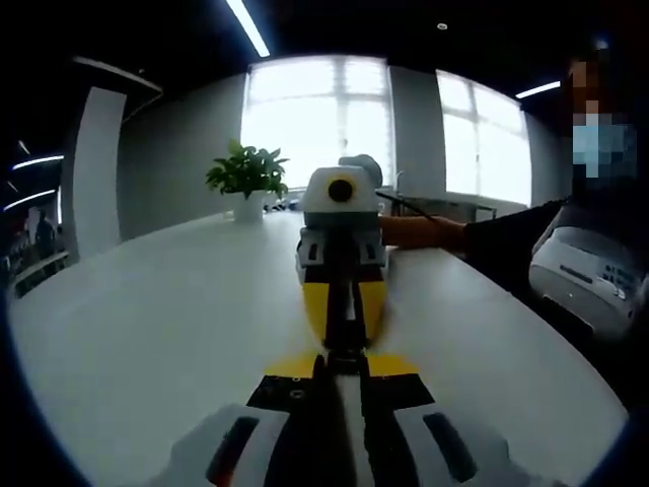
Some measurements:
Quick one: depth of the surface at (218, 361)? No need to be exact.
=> 12 cm.
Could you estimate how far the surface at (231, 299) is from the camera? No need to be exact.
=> 20 cm.
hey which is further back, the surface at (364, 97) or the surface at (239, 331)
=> The surface at (364, 97).
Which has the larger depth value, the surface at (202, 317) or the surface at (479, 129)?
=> The surface at (479, 129).
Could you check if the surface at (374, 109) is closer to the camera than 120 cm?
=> No.
